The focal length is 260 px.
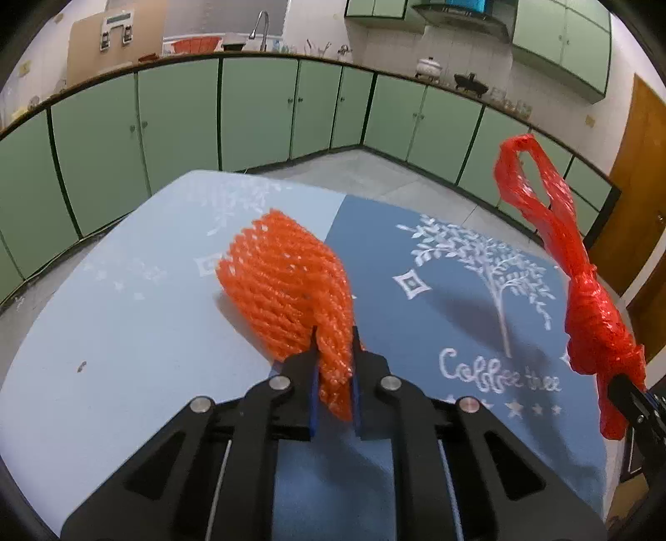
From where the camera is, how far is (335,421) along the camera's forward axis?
0.122 metres

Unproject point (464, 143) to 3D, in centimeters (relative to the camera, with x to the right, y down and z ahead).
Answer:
(96.0, -97.0, 155.9)

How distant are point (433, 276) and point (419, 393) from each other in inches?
6.35

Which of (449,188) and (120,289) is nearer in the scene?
(120,289)

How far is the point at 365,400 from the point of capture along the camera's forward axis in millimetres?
75

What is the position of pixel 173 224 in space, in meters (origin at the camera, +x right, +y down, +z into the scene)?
(-0.165, -0.051, 0.221)

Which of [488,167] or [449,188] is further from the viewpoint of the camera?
[449,188]

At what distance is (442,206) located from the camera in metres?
1.559

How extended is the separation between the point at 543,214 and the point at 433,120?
6.504 ft

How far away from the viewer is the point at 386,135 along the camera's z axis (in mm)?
1953

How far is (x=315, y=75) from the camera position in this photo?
4.247 feet

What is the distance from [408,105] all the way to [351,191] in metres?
1.006

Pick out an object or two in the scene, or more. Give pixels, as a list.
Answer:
- net (287, 286)

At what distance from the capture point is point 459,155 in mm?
1640

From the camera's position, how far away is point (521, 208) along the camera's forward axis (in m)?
0.136

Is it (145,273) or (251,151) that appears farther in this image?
(251,151)

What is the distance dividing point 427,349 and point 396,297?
4.9 centimetres

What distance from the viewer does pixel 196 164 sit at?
1.134m
